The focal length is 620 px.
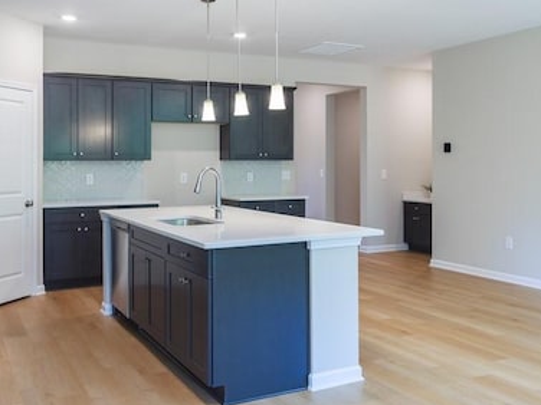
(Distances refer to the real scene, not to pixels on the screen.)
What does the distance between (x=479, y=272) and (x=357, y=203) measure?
302 centimetres

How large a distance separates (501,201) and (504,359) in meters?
3.04

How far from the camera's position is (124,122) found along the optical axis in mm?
6725

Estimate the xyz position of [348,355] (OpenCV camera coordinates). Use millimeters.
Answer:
(452, 886, 3570)

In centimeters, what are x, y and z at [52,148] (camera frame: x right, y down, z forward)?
(-226, -56, 633)

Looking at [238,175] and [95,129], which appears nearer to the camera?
[95,129]

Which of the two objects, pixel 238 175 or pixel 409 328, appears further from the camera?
pixel 238 175

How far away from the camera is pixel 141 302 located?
430cm

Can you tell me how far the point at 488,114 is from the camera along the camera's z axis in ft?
22.5

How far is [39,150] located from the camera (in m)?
6.02

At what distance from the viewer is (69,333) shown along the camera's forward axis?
15.0 feet

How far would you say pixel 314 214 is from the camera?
1033 cm

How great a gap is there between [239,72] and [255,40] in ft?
2.35

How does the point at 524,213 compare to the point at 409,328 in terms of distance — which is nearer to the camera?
the point at 409,328

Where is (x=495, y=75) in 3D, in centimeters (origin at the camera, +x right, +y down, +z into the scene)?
(242, -137, 674)

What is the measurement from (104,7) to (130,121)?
64.3 inches

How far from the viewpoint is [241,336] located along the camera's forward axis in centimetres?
325

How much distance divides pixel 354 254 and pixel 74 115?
157 inches

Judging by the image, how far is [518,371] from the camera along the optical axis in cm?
377

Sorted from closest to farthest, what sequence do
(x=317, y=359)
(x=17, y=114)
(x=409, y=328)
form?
1. (x=317, y=359)
2. (x=409, y=328)
3. (x=17, y=114)

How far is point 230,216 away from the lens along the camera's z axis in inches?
181

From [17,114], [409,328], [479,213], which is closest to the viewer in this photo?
[409,328]

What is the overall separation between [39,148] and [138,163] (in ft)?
4.35
